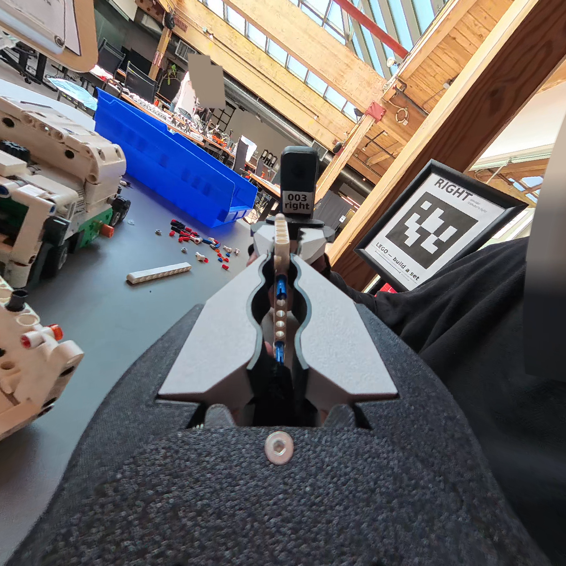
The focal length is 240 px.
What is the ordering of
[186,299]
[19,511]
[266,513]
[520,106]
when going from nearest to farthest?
[266,513], [19,511], [186,299], [520,106]

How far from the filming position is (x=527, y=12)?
1.984 ft

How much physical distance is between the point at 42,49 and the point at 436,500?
59.7 cm

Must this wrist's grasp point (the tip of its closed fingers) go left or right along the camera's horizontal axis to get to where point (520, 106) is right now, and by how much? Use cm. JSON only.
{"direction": "right", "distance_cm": 67.0}

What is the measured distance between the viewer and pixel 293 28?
4.281m

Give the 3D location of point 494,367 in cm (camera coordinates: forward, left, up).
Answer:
(25.3, -22.6, -9.0)

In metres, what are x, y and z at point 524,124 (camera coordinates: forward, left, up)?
(2.543, -2.584, 1.694)

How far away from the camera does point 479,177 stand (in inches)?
128.98

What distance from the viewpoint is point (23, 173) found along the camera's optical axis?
138 mm

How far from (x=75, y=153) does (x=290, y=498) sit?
230 millimetres

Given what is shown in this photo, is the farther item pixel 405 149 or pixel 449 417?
pixel 405 149

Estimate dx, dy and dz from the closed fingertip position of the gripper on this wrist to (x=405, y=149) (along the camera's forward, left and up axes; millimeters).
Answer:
(658, -419, 441)

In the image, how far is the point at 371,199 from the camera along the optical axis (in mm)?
845

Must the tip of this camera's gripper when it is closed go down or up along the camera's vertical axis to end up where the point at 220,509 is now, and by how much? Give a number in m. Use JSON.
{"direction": "down", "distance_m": 0.054}

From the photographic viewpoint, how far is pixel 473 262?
1.103ft

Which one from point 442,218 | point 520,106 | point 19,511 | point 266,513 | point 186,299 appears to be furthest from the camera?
point 520,106

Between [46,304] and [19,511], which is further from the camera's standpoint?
[46,304]

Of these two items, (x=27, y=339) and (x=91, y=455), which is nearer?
(x=91, y=455)

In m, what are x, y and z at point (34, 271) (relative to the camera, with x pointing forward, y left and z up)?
(0.149, 0.156, 0.007)

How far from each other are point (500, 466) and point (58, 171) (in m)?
0.416

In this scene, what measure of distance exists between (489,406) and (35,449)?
0.348 meters

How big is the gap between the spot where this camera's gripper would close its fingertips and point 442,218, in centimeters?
62.0

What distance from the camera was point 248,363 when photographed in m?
0.072

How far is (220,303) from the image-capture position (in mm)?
97

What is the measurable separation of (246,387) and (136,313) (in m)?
0.173

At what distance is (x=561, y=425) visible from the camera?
0.631ft

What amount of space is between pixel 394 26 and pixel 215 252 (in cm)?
627.7
